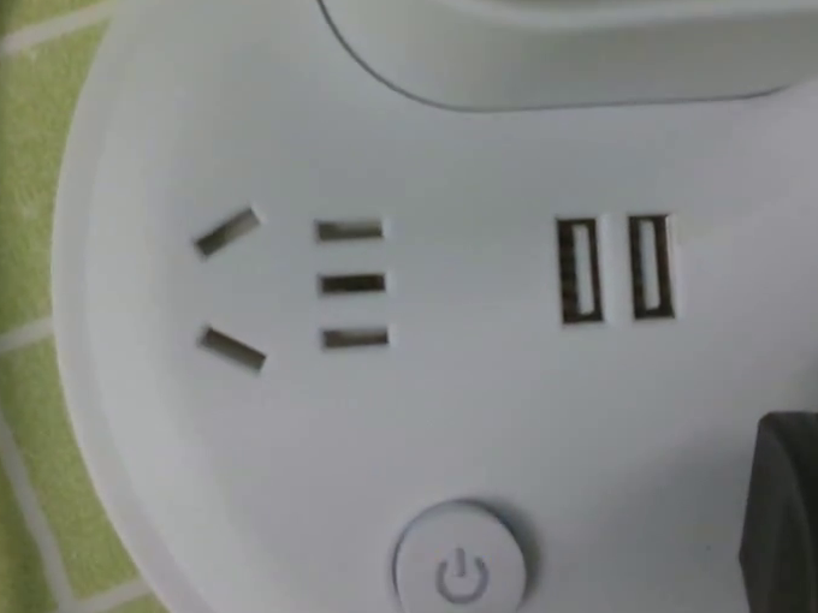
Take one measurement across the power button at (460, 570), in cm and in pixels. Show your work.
Physical size ≈ 1.5 cm
Edge pixels: (395, 570), (526, 570)
Size in pixels = 526 − 395 = 131 px
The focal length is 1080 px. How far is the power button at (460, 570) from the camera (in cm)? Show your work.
Depth = focal length × physical size / size in pixels = 1080 × 1.5 / 131 = 12.4 cm
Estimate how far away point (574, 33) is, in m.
0.074
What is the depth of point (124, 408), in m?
0.126
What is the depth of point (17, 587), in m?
0.152
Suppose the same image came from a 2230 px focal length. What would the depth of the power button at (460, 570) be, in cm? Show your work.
Depth = focal length × physical size / size in pixels = 2230 × 1.5 / 131 = 25.5 cm
